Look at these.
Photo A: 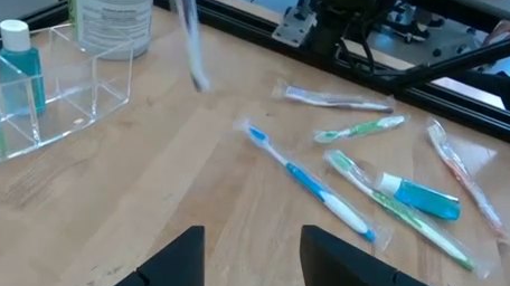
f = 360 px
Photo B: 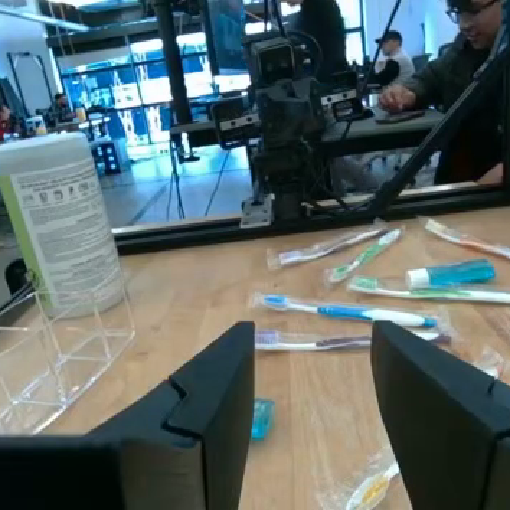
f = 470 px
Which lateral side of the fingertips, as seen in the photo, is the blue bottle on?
Right.

